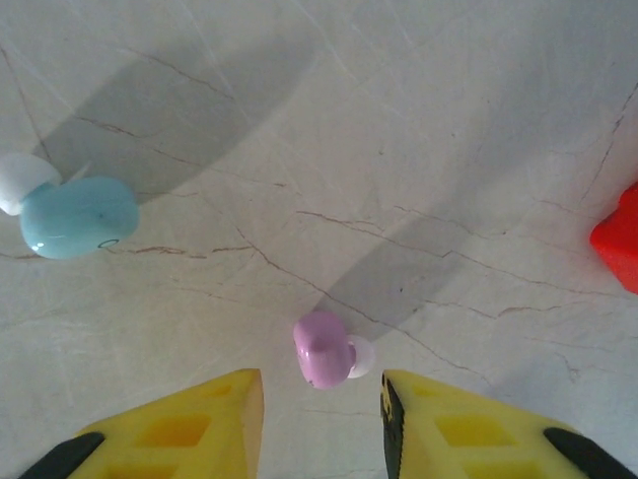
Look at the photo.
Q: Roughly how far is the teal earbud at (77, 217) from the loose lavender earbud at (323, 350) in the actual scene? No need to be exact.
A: 7 cm or so.
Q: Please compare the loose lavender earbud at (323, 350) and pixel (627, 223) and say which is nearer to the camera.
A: It looks like the loose lavender earbud at (323, 350) is nearer.
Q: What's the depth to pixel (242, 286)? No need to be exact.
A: Approximately 10 cm.
